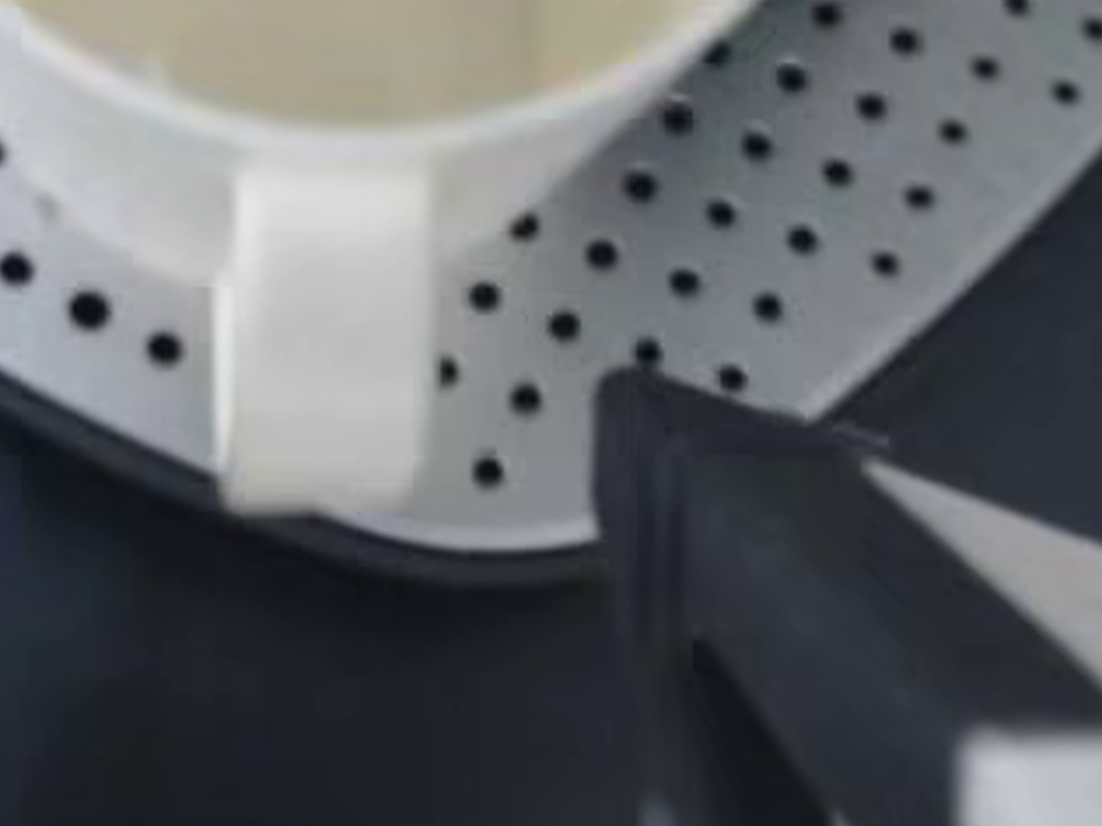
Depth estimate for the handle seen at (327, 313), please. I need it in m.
0.162 m

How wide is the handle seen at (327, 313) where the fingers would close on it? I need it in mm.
16 mm

